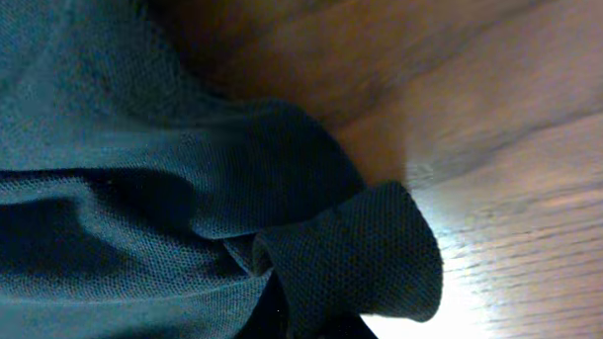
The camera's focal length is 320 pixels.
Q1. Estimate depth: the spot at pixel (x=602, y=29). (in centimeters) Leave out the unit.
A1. 5.7

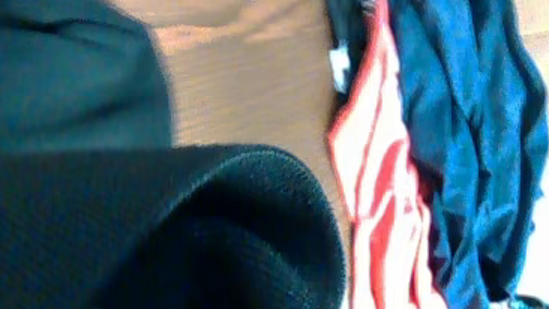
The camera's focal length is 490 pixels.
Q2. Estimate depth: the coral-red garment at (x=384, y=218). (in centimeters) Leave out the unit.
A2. 45.7

